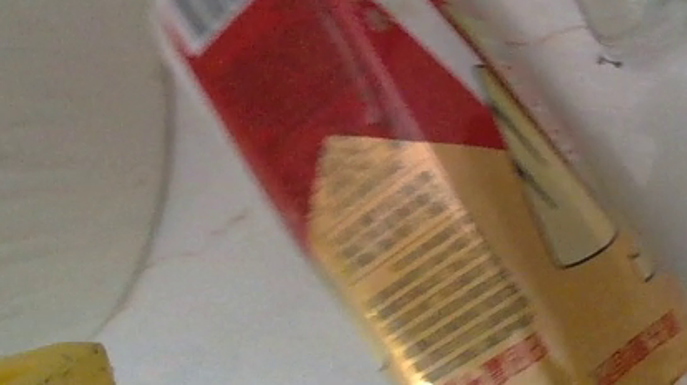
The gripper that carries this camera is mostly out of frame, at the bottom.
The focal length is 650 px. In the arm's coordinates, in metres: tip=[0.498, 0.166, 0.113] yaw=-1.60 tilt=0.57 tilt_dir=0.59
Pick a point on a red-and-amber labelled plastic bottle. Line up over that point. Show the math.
Red-and-amber labelled plastic bottle: pixel (422, 243)
Where the gripper would land: (485, 317)
Error right in the image ≈ -0.012 m
Error up in the image ≈ 0.014 m
Image right, in the arm's axes = (cos(yaw), sin(yaw)) = (cos(-1.60), sin(-1.60)) = (-0.029, -1.000)
Image up, in the arm's axes = (-sin(yaw), cos(yaw)) = (1.000, -0.029)
Move = error right × image right + error up × image up = -0.012 × (-0.029, -1.000) + 0.014 × (1.000, -0.029) = (0.014, 0.012) m
Target = tip + move = (0.498, 0.166) + (0.014, 0.012) = (0.512, 0.178) m
Length of the move = √(0.014² + 0.012²) = 0.018 m
Lined up before the move (within 0.02 m)? 0.018 < 0.02, so yes
